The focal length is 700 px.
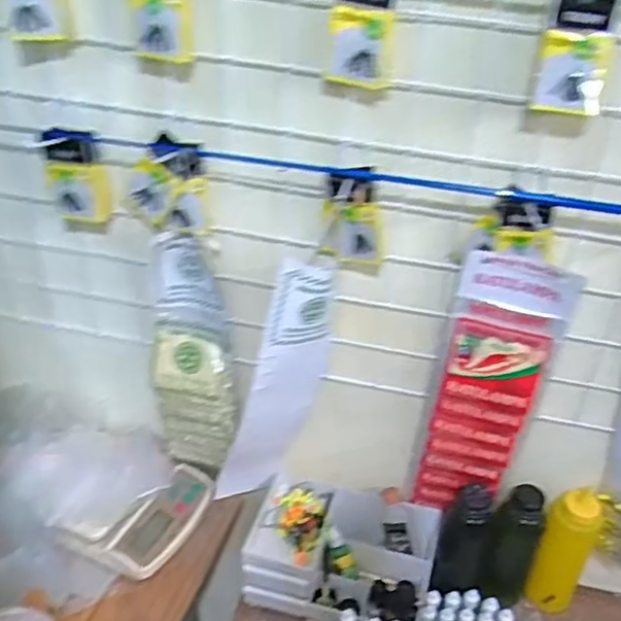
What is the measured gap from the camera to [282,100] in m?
0.669

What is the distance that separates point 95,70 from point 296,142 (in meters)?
0.206

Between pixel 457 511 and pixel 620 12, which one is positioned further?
pixel 457 511

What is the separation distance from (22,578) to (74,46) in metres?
0.560

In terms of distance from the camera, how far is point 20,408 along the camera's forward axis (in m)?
0.921

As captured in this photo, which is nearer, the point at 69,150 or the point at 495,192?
the point at 495,192

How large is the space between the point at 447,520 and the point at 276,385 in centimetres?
27.6

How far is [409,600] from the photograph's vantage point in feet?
2.744

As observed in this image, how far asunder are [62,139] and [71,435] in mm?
388

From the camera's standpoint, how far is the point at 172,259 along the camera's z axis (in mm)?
772

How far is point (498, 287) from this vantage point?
0.688 m

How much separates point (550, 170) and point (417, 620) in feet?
1.800

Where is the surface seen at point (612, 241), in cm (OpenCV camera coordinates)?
(29.0, -6.6, 65.9)

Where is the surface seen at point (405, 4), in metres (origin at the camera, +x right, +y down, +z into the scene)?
(0.079, -0.252, 0.585)

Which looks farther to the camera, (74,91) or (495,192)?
(74,91)

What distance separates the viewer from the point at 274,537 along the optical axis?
2.870ft

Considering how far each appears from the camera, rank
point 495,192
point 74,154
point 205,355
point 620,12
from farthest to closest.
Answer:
point 205,355
point 74,154
point 495,192
point 620,12

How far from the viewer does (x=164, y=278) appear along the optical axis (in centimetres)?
78.8

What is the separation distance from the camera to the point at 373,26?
593 mm

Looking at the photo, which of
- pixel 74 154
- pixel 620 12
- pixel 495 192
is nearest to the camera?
pixel 620 12

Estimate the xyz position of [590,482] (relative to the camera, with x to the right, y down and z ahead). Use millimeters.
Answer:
(339, 208, 817)

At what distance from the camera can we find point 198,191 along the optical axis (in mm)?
725

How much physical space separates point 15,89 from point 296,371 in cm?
40.5
